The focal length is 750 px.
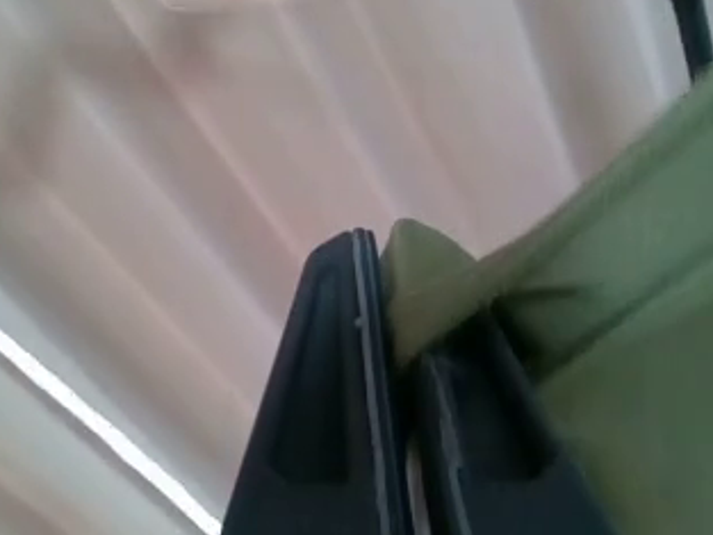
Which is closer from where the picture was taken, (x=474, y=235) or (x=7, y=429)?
(x=7, y=429)

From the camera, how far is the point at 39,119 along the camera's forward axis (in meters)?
0.609

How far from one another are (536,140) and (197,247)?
0.427 metres

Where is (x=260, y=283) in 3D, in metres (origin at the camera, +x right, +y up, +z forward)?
(-0.099, -0.016, 0.758)

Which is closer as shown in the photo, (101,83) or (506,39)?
(101,83)

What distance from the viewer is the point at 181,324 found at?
76.4cm

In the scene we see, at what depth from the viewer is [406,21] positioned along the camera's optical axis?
751 millimetres

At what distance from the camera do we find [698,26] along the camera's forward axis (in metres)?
0.582

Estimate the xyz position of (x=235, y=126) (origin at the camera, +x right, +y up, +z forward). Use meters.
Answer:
(-0.117, 0.134, 0.710)

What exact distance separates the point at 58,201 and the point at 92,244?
0.052m

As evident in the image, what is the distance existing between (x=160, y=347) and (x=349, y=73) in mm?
333

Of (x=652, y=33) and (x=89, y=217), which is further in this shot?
(x=652, y=33)

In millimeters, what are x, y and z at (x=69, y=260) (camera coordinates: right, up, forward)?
(-266, 7, 677)

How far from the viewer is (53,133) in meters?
0.618

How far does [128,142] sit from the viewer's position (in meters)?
0.627

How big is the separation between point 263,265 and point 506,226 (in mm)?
328

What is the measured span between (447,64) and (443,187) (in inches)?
5.38

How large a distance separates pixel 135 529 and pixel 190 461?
0.333ft

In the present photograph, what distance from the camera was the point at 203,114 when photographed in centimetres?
69.4

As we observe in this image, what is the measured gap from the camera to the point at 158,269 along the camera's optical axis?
71.5cm

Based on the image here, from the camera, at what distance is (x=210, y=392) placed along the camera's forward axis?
0.809m
